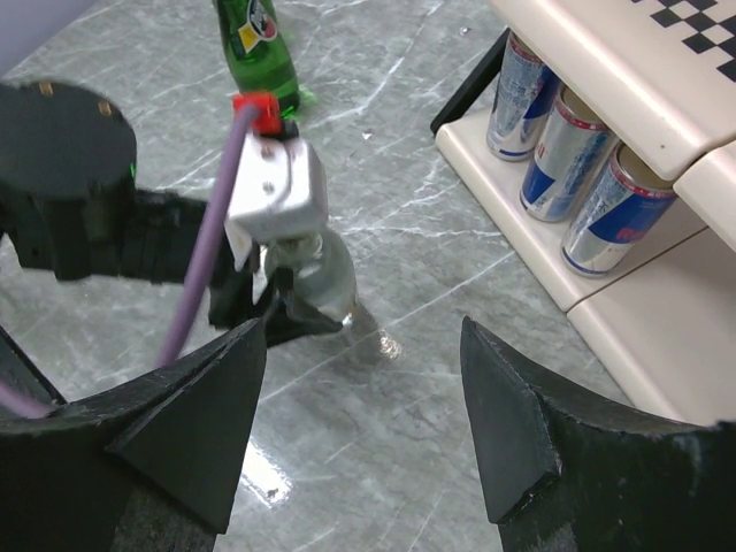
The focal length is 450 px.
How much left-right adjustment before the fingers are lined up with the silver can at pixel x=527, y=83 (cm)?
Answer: Probably 12.6 centimeters to the right.
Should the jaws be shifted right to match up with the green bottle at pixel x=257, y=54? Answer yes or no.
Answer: No
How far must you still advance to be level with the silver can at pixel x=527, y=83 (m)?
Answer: Roughly 0.274 meters.
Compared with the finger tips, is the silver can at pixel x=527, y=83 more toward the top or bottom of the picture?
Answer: The silver can at pixel x=527, y=83 is closer to the top edge than the finger tips.
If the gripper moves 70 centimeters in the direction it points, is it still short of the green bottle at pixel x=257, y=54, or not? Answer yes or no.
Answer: No
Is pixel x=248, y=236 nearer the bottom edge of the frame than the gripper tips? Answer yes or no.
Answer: No.
